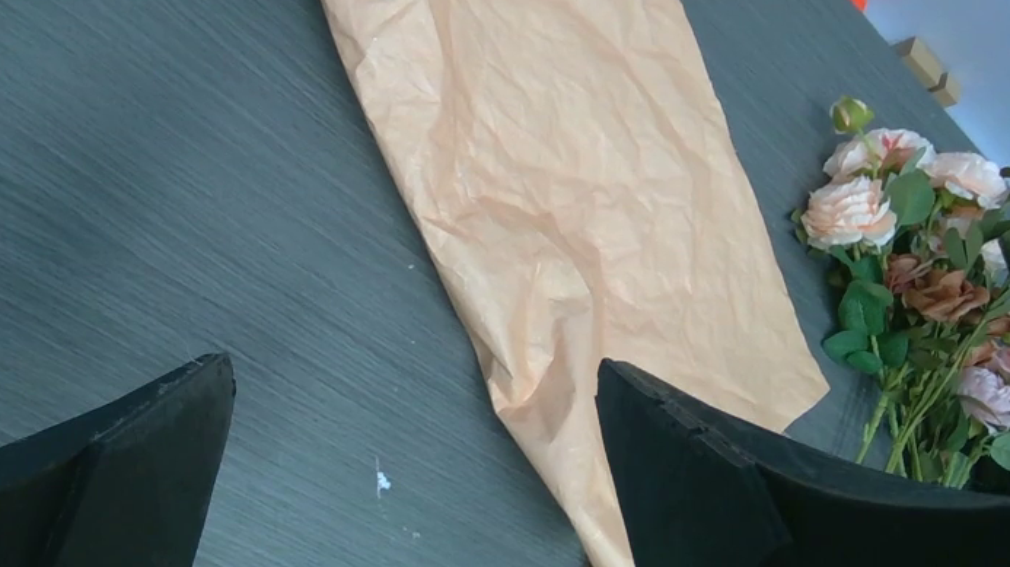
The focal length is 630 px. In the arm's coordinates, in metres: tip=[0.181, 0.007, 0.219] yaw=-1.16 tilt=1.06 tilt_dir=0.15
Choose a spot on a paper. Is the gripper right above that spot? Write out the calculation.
Paper: at (564, 188)
Going straight down, the gripper lands at: (256, 372)
Offset right in the image: about 0.204 m
Offset up in the image: about 0.125 m
Image right, in the arm's axes = (cos(yaw), sin(yaw)) = (cos(-1.16), sin(-1.16)) = (0.399, -0.917)
Image up, in the arm's axes = (-sin(yaw), cos(yaw)) = (0.917, 0.399)
Move = offset right * image right + offset up * image up = 0.204 * (0.399, -0.917) + 0.125 * (0.917, 0.399) = (0.196, -0.137) m
New position = tip + move = (0.181, 0.007) + (0.196, -0.137) = (0.377, -0.130) m
Length of the move = sqrt(0.196^2 + (-0.137)^2) = 0.239 m
Lined up (within 0.02 m)? 0.239 >= 0.02, so no
